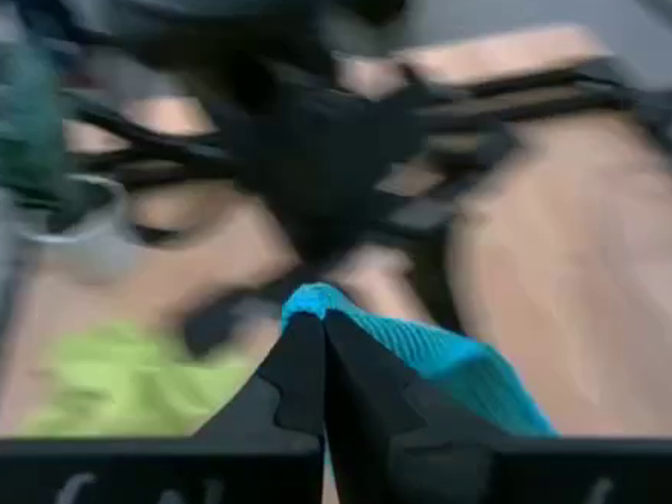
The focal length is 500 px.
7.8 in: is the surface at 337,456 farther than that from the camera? no
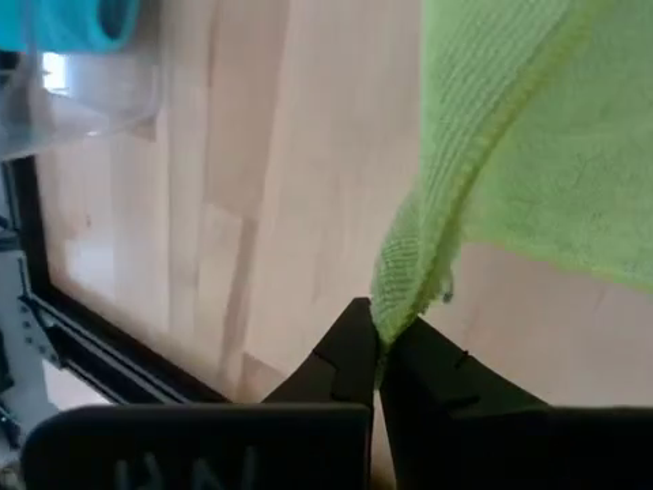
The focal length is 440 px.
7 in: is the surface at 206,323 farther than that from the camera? yes
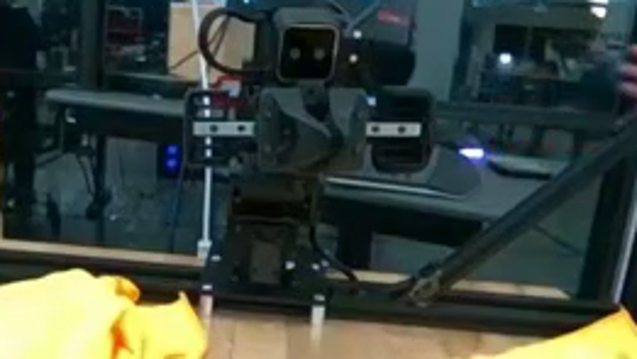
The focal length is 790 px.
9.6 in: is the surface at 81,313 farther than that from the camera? yes
